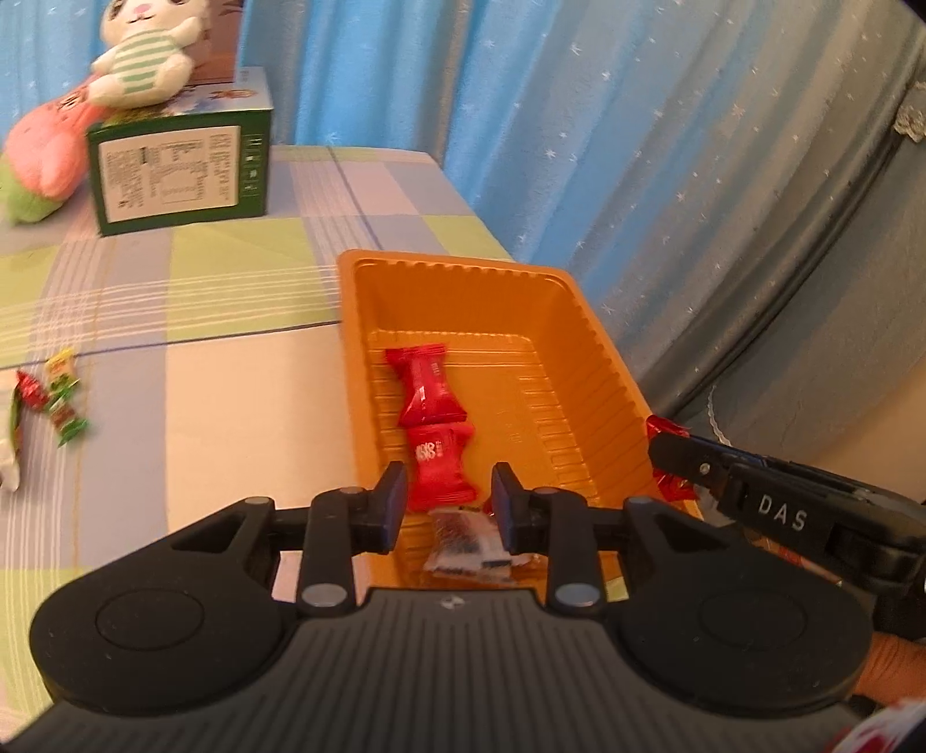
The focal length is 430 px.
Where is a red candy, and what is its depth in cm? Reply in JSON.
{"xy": [429, 398], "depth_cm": 30.1}
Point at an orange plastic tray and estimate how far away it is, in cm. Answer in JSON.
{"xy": [554, 404], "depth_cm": 37.2}
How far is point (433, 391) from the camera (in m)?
0.304
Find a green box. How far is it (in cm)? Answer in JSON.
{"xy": [184, 160], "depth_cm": 34.0}
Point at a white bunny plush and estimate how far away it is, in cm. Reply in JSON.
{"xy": [143, 69], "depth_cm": 26.1}
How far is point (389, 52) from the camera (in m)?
0.596
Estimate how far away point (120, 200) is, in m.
0.328
